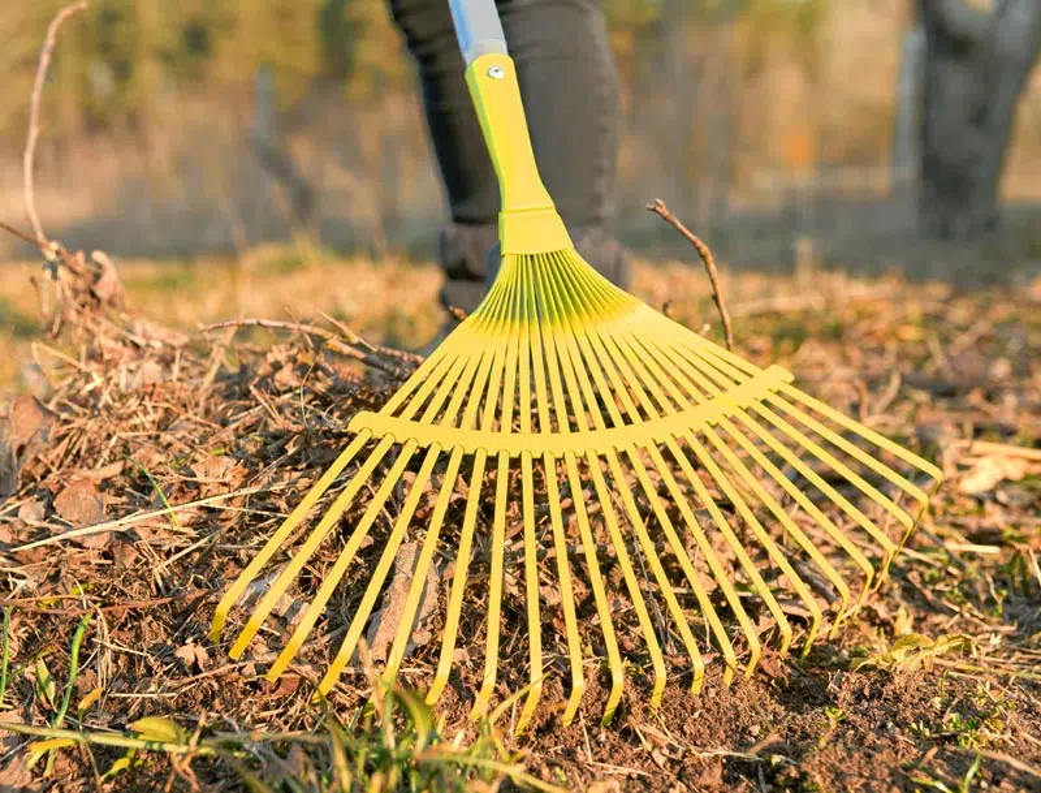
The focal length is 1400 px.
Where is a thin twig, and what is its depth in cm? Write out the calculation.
Pixel: (316, 332)
Edges: (204, 327), (413, 363)
Apparent size = √((413 − 204)² + (363 − 327)²) = 212 px
Real size ≈ 13.5 cm
Distance = focal length × real size / apparent size = 1400 × 13.5 / 212 = 89.2 cm
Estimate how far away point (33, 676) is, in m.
0.77
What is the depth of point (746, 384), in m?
0.82
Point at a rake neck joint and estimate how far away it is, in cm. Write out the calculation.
Pixel: (513, 159)
Edges: (484, 55), (539, 253)
Apparent size = √((539 − 484)² + (253 − 55)²) = 205 px
Real size ≈ 12.6 cm
Distance = focal length × real size / apparent size = 1400 × 12.6 / 205 = 86.0 cm
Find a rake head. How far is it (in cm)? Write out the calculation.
Pixel: (592, 503)
Edges: (270, 539), (936, 482)
Apparent size = √((936 − 270)² + (539 − 482)²) = 668 px
Real size ≈ 39.1 cm
Distance = focal length × real size / apparent size = 1400 × 39.1 / 668 = 81.9 cm
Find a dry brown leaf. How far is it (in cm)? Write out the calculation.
Pixel: (397, 606)
Edges: (385, 659), (418, 544)
Apparent size = √((418 − 385)² + (659 − 544)²) = 120 px
Real size ≈ 6.6 cm
Distance = focal length × real size / apparent size = 1400 × 6.6 / 120 = 77.0 cm
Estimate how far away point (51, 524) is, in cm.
83.3
